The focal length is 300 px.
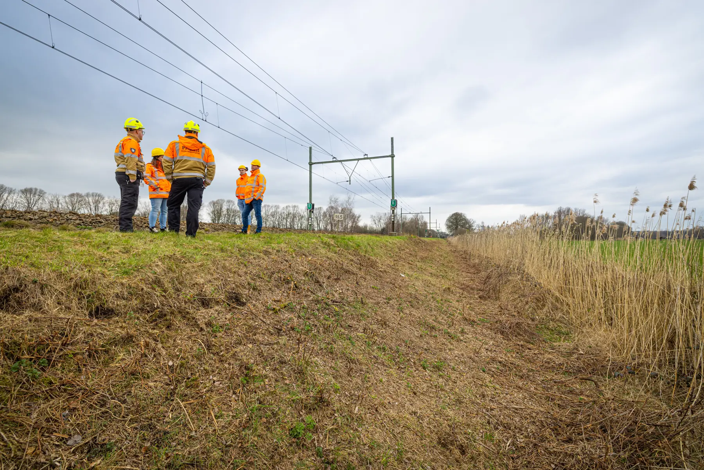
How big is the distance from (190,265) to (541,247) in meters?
8.11

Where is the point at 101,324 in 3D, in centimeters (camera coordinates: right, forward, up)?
(-186, 220, -67)

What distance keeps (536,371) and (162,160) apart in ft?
23.1

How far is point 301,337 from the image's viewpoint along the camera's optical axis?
10.2ft

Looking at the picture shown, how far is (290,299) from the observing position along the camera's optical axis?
3699 millimetres

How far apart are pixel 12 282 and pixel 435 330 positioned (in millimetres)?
4698

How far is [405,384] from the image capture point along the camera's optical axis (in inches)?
122

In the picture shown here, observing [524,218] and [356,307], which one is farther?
[524,218]

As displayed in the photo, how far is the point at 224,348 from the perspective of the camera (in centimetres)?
254

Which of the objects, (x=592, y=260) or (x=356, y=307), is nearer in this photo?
(x=356, y=307)

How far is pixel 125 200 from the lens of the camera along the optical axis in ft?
17.2

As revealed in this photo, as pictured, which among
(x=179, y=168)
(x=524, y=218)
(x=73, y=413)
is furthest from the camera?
(x=524, y=218)

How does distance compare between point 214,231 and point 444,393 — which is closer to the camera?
point 444,393

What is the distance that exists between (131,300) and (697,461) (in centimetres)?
461

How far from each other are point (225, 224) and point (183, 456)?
1049 cm

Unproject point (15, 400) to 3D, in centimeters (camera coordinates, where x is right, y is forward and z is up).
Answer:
(-180, 158, -89)

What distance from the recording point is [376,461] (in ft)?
7.18

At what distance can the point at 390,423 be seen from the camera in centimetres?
253

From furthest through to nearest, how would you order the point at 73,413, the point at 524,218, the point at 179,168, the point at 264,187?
the point at 524,218 > the point at 264,187 > the point at 179,168 > the point at 73,413

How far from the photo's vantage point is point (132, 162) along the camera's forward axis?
5219mm

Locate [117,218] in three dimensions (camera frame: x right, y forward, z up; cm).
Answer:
(-691, 872, 48)

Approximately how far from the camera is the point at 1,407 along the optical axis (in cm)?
152

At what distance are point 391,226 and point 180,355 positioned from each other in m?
21.3
